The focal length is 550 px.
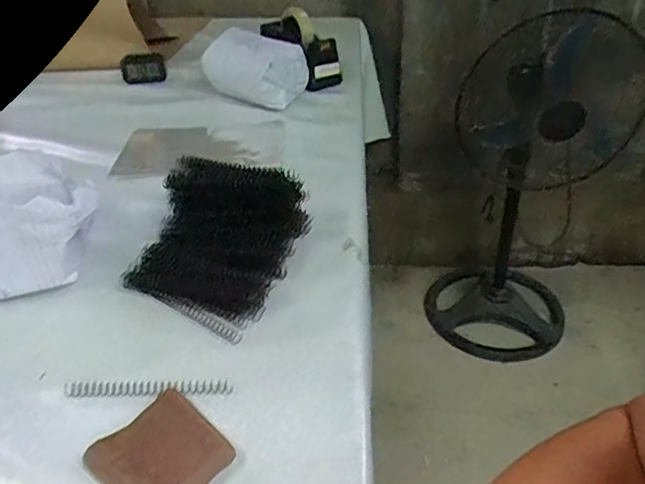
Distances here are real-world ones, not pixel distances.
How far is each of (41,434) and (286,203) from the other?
1.170ft

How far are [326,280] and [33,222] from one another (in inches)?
12.34

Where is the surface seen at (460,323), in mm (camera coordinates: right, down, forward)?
(444, 264, 1770)

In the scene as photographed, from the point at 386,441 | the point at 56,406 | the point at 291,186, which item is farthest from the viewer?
the point at 386,441

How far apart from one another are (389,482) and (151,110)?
3.410ft

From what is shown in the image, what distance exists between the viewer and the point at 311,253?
65.2cm

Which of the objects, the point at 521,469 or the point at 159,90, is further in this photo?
the point at 159,90

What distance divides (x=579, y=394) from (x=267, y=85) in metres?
1.28

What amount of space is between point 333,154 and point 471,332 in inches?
42.14

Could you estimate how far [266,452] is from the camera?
44.3 centimetres

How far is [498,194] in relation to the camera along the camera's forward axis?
1646 mm

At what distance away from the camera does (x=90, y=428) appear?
0.47m

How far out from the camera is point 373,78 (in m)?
1.71

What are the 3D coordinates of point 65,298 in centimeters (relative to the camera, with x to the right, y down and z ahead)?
(-28.9, 6.3, 61.6)

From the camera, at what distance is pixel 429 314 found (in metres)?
1.78

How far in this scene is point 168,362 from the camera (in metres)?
0.52

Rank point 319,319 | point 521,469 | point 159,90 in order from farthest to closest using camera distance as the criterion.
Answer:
1. point 159,90
2. point 319,319
3. point 521,469

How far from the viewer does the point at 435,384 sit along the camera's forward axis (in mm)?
1593

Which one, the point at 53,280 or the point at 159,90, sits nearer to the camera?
the point at 53,280

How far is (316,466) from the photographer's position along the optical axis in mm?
430

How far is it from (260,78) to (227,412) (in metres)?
0.70

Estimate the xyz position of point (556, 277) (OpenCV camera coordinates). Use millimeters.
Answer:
(808, 124, 1892)
